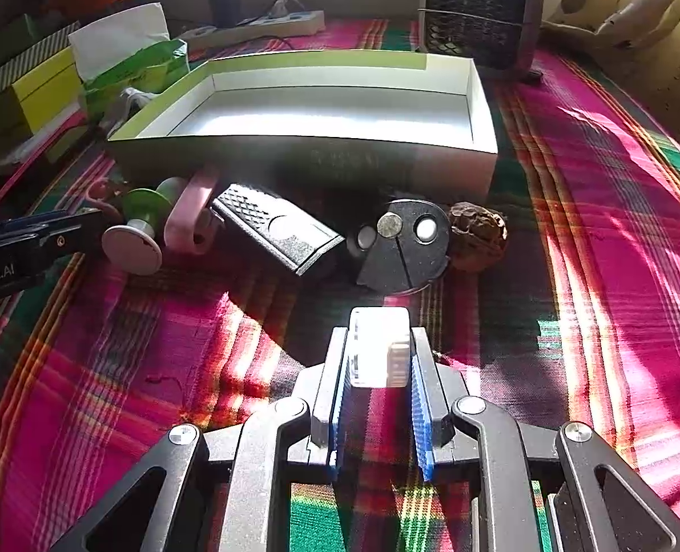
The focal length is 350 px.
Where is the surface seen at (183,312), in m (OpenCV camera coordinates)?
(-0.071, 0.017, 0.148)

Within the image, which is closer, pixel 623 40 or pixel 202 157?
pixel 202 157

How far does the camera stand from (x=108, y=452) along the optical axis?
0.108 meters

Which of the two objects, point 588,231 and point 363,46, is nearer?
point 588,231

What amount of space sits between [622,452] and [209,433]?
140mm

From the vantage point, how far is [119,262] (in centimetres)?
15.4

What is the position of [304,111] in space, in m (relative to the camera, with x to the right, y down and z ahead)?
(-0.030, -0.125, 0.248)

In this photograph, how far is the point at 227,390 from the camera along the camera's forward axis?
0.125 metres

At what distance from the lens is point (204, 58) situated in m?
0.402

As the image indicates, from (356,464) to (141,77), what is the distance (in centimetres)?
39.9

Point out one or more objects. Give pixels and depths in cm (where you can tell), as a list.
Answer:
- small clear-and-white plastic block (381,347)
- shallow open white cardboard box (321,136): 15.6 cm

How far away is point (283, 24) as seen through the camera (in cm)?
40.3

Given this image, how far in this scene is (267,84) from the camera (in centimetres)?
28.1

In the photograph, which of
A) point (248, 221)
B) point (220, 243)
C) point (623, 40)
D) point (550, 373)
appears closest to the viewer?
point (550, 373)

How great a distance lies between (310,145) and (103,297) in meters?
0.135

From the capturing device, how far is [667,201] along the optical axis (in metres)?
0.165

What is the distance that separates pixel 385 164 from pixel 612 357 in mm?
137

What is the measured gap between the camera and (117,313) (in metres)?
0.150
